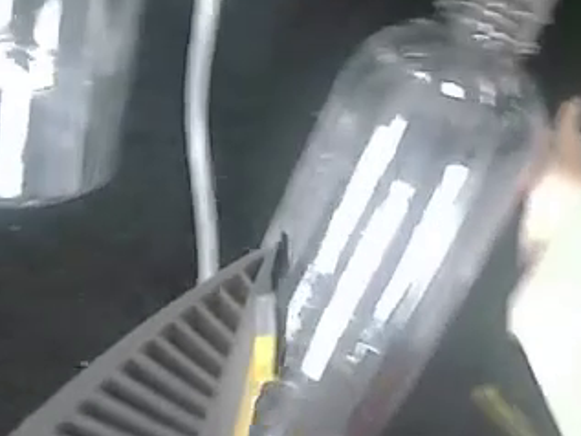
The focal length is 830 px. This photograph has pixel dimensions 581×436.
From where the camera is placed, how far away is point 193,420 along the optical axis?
10.0cm

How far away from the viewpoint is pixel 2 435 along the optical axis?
0.774 ft

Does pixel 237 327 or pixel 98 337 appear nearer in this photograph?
pixel 237 327

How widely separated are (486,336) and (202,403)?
0.460 ft

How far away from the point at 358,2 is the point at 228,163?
0.158 ft

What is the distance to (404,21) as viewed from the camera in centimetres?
17.5

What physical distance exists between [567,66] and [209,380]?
4.69 inches

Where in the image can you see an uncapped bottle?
(415, 182)

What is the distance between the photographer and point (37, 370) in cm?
22.4

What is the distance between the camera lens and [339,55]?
0.18 meters

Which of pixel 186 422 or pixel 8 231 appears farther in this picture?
pixel 8 231

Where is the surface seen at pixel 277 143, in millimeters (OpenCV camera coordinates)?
(-3, -17, 190)

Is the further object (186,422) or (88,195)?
(88,195)

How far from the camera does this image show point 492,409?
0.787 ft

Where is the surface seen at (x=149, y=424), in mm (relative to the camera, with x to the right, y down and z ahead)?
(-15, 23, 97)

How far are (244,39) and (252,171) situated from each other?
32mm

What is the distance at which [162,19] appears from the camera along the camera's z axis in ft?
0.57

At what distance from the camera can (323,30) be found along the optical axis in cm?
17.6
